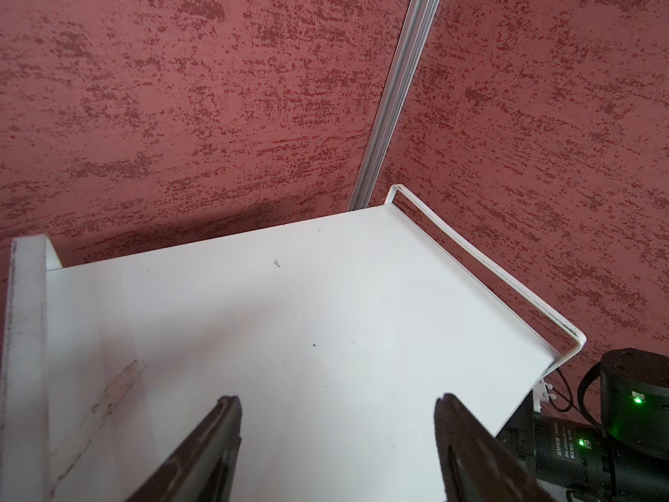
**Question:** Range to point (506, 400)?
**Answer:** ~7.0 inches.

**Question:** Depth to point (246, 101), please.
**Answer:** ~13.7 inches.

**Question:** Tell me the distance from the camera to point (156, 239).
**Answer:** ~14.5 inches.

**Question:** Less than 13 inches from the camera: is that where point (353, 116) is? (yes/no)
**Answer:** No.

